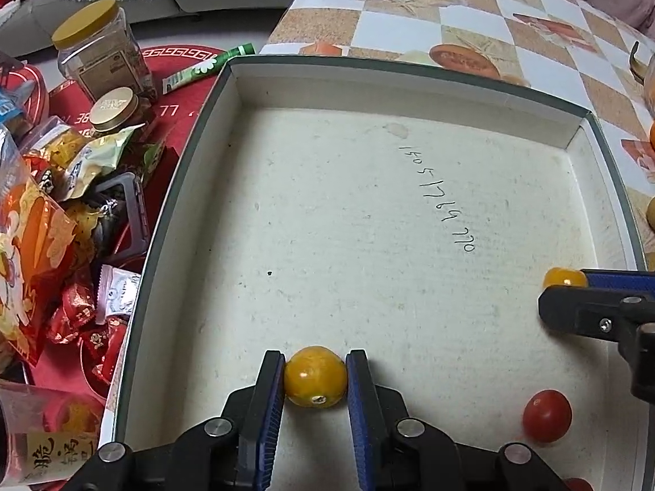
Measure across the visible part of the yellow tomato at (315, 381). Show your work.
Actual span ≈ 2.1 cm
Endpoints: (315, 345), (315, 408)
Span in the image = 408 - 345 = 63 px
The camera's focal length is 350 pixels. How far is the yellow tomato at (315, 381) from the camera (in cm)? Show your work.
Distance from the camera = focal length × actual span / span in the image = 350 × 2.1 / 63 = 11.7 cm
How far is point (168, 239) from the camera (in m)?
0.122
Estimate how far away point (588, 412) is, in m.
0.115
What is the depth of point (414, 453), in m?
0.069
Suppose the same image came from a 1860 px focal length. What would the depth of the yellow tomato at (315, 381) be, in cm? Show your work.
Distance from the camera = focal length × actual span / span in the image = 1860 × 2.1 / 63 = 62.0 cm
